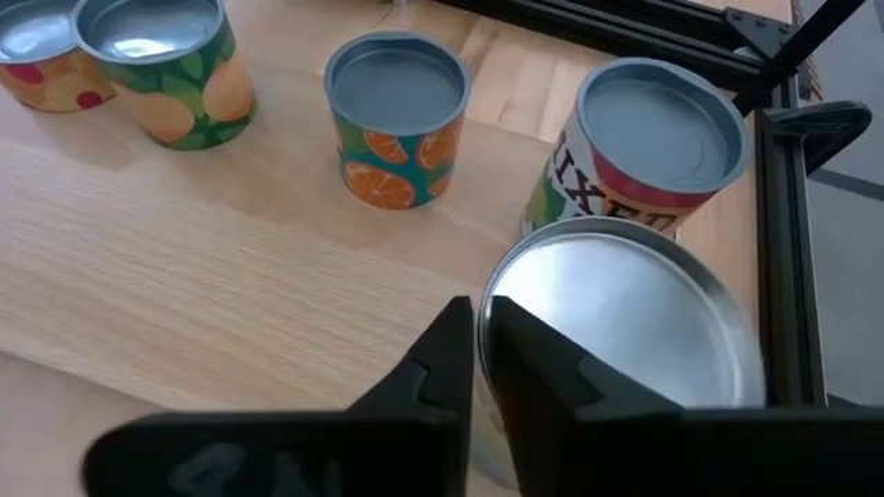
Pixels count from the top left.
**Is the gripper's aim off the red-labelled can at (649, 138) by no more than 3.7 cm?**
No

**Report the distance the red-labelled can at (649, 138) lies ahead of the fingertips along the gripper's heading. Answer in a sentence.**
The approach depth from the fingertips to the red-labelled can at (649, 138) is about 0.076 m.

